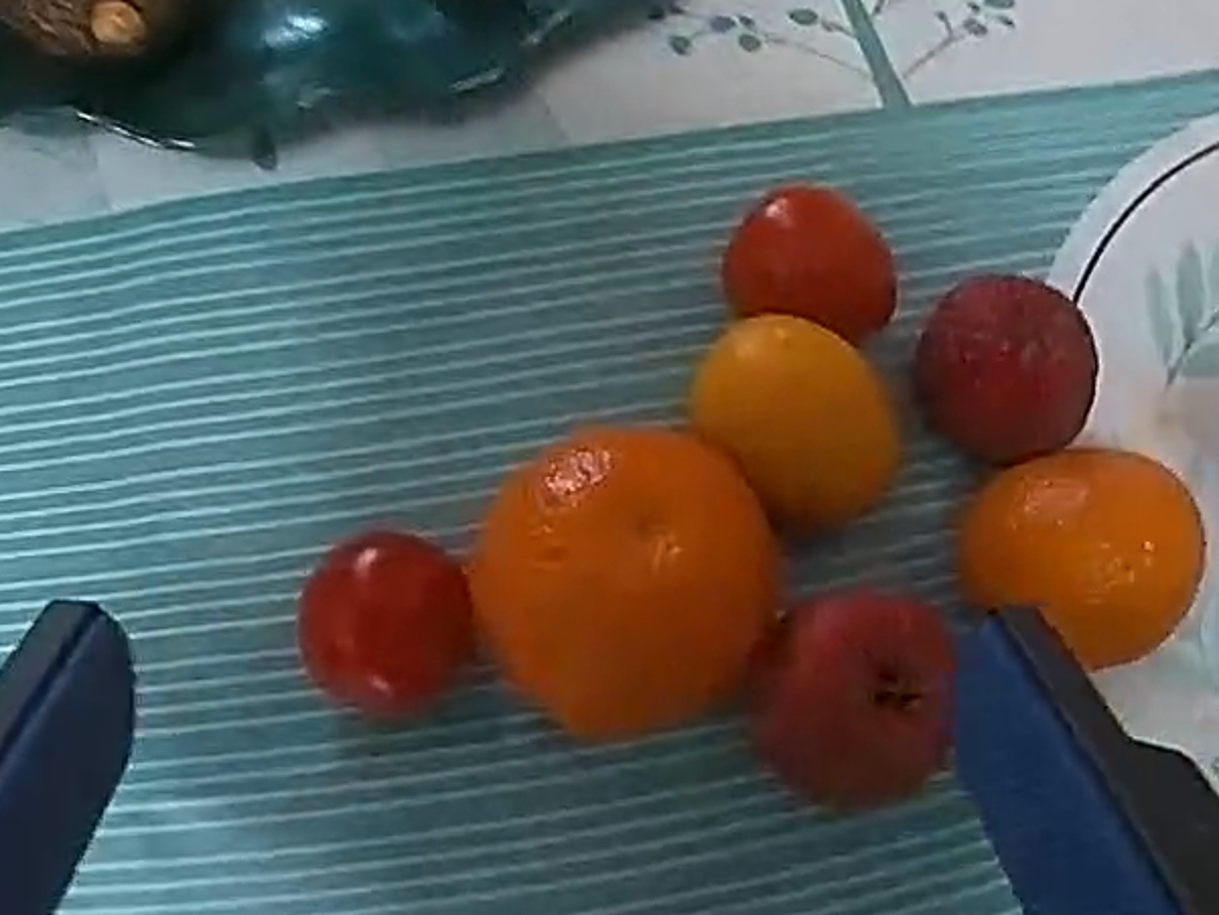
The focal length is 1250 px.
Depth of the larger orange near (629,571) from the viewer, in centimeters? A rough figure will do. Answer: about 17 cm
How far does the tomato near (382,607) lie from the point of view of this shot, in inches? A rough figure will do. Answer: about 7 in
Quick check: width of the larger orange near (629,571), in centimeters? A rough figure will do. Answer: about 4 cm
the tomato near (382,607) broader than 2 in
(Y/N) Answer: N
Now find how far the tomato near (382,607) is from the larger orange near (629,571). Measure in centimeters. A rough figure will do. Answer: about 4 cm
